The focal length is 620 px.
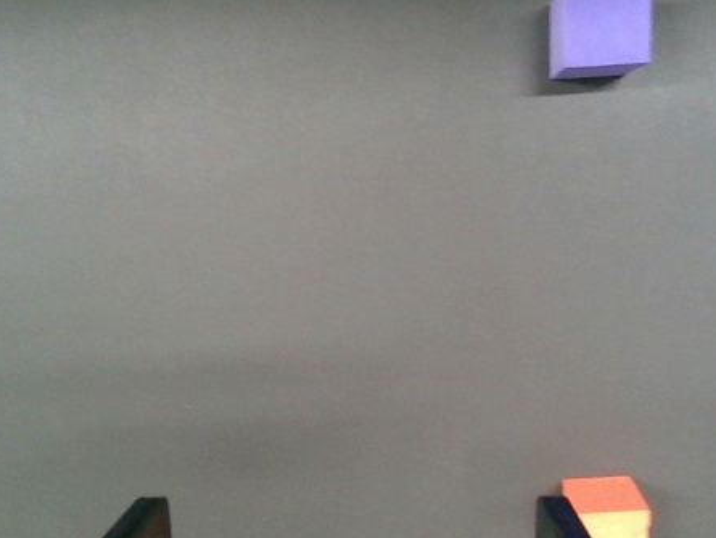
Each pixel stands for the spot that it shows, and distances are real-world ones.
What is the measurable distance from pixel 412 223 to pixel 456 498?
262 mm

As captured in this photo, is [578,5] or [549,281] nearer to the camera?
[578,5]

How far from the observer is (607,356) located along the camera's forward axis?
539 millimetres

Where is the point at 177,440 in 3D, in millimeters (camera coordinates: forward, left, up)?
(604, 175, -167)

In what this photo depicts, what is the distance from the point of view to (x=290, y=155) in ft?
1.815

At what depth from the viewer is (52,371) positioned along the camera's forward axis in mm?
612

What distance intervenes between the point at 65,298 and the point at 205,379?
154 mm

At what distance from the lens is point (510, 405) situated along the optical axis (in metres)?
0.556

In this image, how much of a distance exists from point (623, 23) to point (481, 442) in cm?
36.5

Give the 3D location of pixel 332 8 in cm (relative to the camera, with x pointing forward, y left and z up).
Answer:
(53.2, 2.1, 21.8)

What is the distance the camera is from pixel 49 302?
0.602 meters

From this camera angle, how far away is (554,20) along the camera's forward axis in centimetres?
48.6

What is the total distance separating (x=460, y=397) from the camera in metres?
0.562

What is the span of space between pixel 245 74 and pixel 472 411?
36.0 cm

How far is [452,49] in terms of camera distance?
1.718 ft

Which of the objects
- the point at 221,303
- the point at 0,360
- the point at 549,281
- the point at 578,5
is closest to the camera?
the point at 578,5

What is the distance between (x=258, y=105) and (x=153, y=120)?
96 millimetres

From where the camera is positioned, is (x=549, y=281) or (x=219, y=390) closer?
(x=549, y=281)

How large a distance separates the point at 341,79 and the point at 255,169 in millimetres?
109

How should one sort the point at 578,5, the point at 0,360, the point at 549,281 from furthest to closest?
the point at 0,360 → the point at 549,281 → the point at 578,5

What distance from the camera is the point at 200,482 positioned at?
0.607 meters

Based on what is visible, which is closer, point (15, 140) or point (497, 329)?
point (497, 329)

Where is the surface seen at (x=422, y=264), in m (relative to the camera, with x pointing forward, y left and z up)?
(0.550, -0.057, 0.003)
